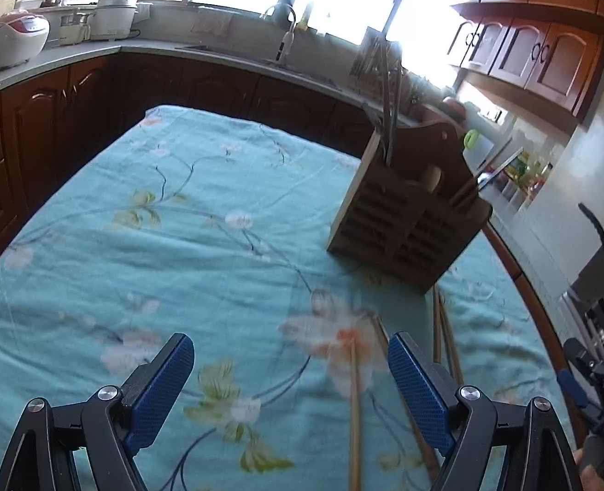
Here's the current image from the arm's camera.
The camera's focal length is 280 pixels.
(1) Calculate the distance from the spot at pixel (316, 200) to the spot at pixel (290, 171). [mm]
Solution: About 75 mm
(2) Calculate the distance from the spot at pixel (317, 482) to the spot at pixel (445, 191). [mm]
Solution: About 313 mm
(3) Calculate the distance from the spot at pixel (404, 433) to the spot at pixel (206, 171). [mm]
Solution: About 366 mm
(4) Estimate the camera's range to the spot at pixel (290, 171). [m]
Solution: About 0.44 m
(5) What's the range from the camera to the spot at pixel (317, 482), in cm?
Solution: About 14 cm
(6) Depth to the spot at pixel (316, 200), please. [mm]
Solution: About 396 mm
